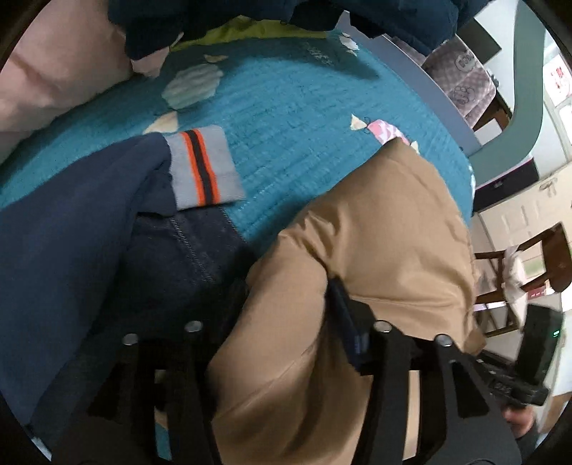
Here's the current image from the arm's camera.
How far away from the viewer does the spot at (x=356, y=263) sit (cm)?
Approximately 11.1 cm

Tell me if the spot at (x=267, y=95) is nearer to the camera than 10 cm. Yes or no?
No

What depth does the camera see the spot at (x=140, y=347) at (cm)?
Approximately 5.7 cm

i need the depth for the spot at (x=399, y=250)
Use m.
Approximately 0.114 m

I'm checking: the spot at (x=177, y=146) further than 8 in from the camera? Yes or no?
No

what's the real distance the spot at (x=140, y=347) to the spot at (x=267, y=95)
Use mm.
Approximately 264 mm

